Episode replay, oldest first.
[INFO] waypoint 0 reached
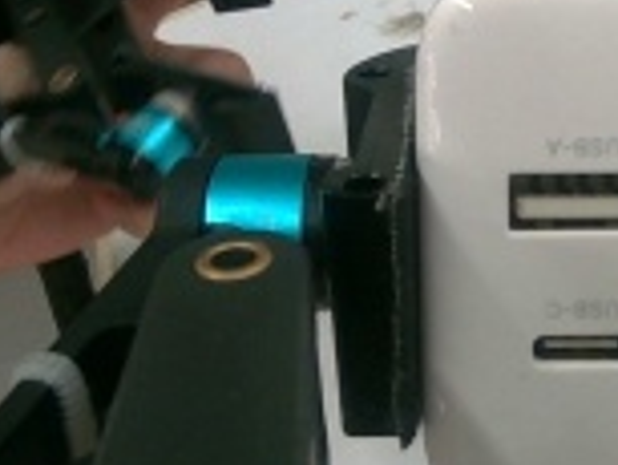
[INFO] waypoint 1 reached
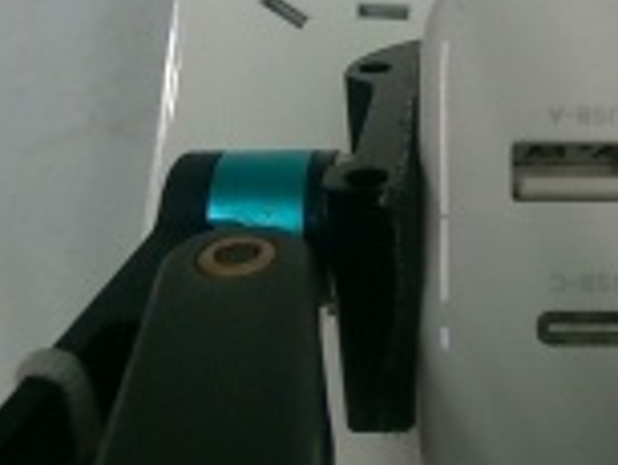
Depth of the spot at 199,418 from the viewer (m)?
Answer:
about 0.062 m
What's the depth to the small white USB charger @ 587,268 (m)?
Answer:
about 0.087 m
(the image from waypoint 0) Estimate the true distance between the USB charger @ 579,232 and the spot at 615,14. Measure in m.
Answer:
about 0.023 m
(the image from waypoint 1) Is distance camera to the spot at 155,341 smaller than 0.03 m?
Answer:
no
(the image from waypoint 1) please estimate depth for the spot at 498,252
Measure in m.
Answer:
about 0.090 m
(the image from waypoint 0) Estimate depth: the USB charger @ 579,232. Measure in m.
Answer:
about 0.088 m
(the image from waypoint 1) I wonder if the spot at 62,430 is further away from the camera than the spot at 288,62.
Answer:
no
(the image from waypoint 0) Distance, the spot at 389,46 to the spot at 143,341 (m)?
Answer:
about 0.398 m
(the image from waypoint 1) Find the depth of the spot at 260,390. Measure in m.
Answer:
about 0.063 m
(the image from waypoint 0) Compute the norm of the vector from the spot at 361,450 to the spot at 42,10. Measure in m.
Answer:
about 0.136 m
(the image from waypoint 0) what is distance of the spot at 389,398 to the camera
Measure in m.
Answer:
about 0.091 m
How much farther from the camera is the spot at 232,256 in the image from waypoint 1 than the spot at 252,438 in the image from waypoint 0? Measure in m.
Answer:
0.024 m
